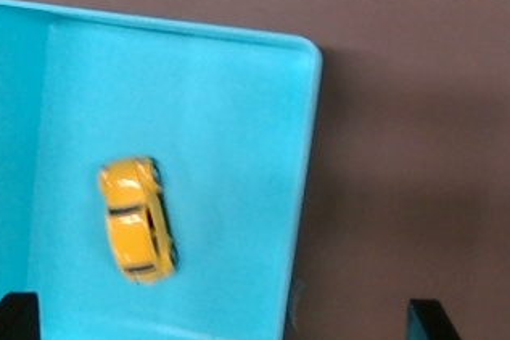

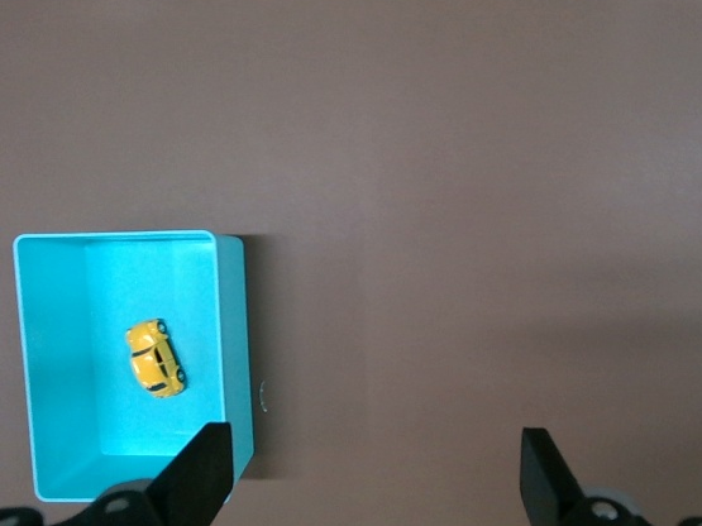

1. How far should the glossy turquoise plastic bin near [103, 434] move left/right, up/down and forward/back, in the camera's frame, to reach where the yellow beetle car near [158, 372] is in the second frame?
Right 10.5 cm, up 9.8 cm and back 5.0 cm
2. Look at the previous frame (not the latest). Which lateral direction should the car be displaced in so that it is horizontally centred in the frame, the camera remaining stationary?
Right
